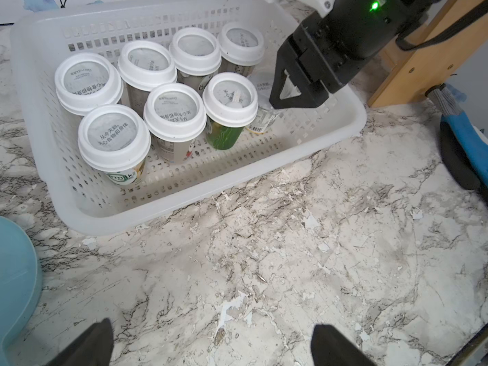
Should a rope on the white basket at [81, 31] be pulled rightwards to centre it in the frame?
yes
Which way should the camera turn, right or left, for the flat-lidded yogurt cup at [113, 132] to still be visible after whatever is at the centre of the current view has left the frame?
left
If grasping right here misses the flat-lidded yogurt cup, should the retry be further to the right or left in the camera view?
left
